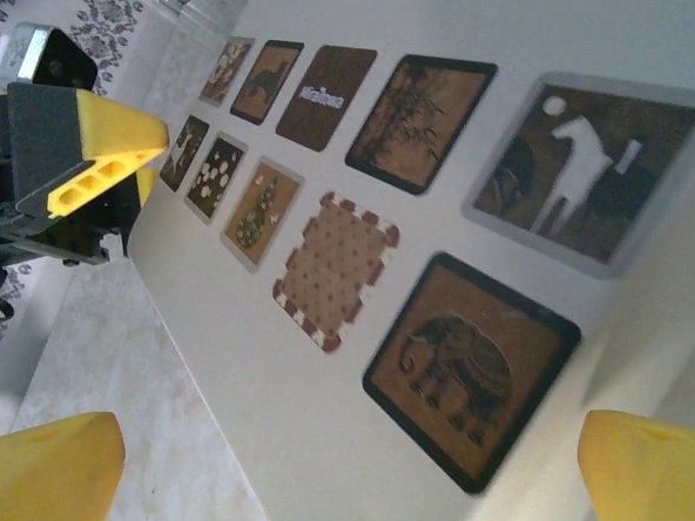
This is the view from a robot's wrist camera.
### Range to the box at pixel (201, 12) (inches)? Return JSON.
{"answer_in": 23.3}

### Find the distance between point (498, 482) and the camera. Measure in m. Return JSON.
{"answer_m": 0.089}

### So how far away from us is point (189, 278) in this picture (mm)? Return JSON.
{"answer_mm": 196}

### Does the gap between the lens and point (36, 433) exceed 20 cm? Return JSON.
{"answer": false}

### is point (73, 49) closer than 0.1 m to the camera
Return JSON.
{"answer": false}

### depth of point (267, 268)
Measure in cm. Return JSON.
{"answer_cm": 15.7}

